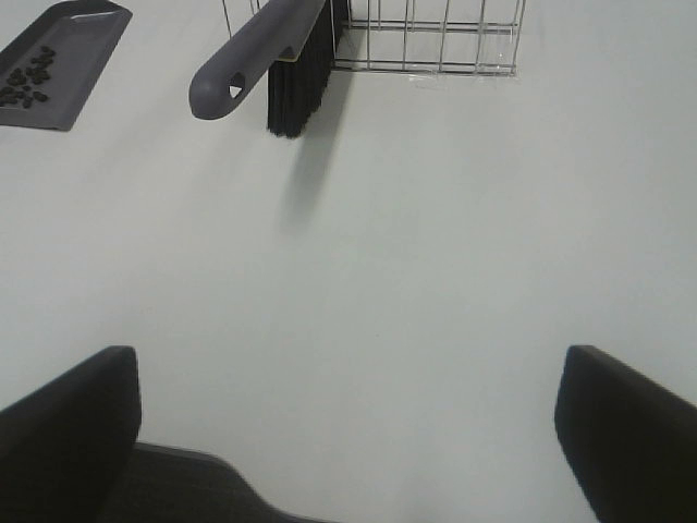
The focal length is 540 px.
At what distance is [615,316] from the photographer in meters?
0.375

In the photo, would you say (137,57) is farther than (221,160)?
Yes

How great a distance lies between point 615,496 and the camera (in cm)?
9.9

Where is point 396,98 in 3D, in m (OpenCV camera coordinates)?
(0.048, -0.142, 0.539)

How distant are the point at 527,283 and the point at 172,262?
269mm

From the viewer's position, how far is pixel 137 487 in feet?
1.065

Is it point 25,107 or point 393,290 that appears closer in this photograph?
point 393,290

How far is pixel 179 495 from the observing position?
1.050 ft

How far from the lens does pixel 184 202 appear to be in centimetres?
46.6

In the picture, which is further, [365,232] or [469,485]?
[365,232]

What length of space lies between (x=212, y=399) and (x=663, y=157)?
0.411 m

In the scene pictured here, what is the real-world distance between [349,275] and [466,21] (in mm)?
368

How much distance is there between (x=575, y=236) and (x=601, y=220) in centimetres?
2.8

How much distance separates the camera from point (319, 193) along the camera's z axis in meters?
0.465

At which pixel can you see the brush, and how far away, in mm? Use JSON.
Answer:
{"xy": [267, 60], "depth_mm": 373}

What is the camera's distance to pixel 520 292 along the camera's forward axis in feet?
1.284

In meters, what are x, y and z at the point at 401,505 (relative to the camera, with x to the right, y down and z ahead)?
(0.030, 0.148, 0.310)

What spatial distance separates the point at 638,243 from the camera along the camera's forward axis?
41.2 cm
